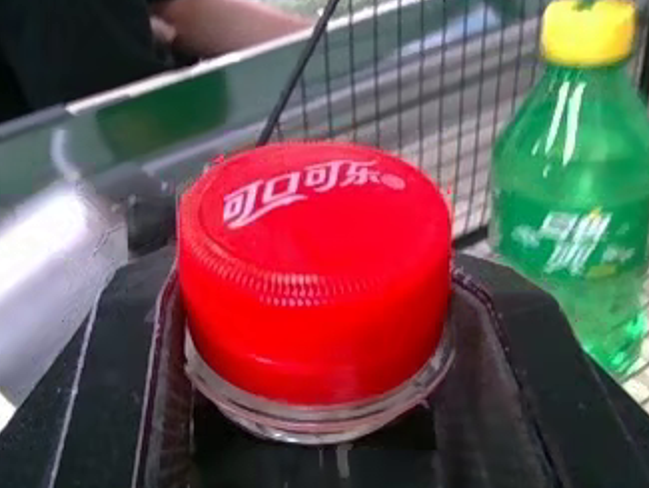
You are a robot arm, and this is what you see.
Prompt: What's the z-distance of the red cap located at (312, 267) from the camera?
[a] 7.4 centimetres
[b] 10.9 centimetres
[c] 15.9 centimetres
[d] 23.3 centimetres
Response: a

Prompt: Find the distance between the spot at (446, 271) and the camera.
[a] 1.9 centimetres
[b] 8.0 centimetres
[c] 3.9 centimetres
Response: b

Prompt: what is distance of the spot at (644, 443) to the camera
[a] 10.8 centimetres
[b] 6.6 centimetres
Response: b

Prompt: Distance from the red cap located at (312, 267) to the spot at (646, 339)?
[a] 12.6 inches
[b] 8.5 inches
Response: a

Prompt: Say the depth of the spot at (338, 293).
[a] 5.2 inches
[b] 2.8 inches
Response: b

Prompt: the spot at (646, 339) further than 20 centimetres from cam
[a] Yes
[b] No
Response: a

